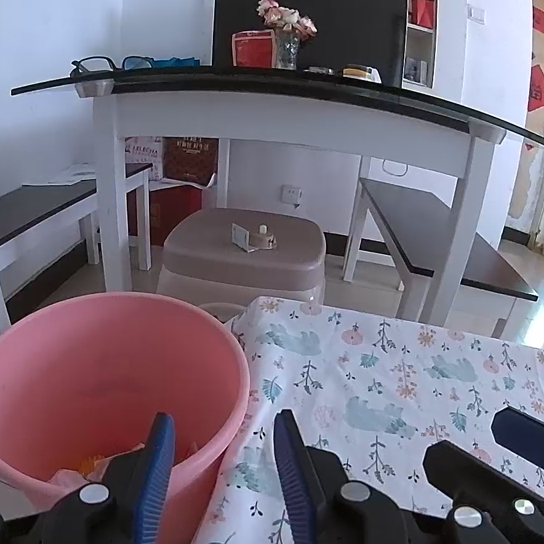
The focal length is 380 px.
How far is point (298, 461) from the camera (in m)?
0.093
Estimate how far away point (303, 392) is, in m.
0.319
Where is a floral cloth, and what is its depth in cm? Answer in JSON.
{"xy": [413, 378], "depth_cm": 33.8}
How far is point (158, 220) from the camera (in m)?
1.656
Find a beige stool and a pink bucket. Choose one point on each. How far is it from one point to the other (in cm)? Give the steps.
Beige stool: pixel (244, 255), depth: about 58.0 cm
Pink bucket: pixel (106, 378), depth: about 39.6 cm
Offset in the image plane: about 23.0 cm
Depth offset = 58.0 - 39.6 = 18.4 cm
Distance = sqrt(offset in the image plane^2 + depth offset^2) = sqrt(23.0^2 + 18.4^2) = 29.5 cm
